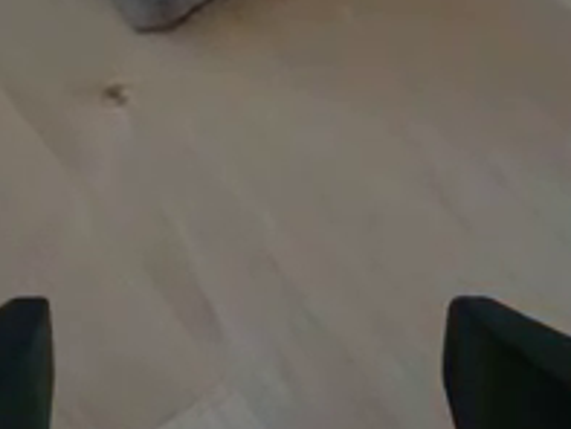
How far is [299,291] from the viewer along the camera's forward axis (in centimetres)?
14.8

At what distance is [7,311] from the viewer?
98mm

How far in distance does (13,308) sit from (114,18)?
0.101 m

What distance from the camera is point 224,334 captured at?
0.146 metres

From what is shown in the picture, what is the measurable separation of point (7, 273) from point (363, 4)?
84 millimetres

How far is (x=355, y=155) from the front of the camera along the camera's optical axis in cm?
16.2

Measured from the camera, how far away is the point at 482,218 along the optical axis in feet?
0.500

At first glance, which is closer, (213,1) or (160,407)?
(160,407)

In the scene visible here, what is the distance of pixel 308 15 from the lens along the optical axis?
180 millimetres

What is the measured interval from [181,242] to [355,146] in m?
0.034

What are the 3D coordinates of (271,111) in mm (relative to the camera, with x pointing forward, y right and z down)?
(169, -3, -19)

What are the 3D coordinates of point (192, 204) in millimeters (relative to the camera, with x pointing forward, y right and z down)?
(159, -16, -2)

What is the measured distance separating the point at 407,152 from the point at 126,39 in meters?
0.061

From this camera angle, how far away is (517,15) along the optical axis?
175mm

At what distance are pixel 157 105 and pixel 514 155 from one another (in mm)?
63

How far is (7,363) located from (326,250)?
7.6cm

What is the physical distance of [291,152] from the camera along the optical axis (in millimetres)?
164

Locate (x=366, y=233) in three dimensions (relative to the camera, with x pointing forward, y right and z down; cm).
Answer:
(15.3, 1.2, 0.3)

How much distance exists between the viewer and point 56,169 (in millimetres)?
167
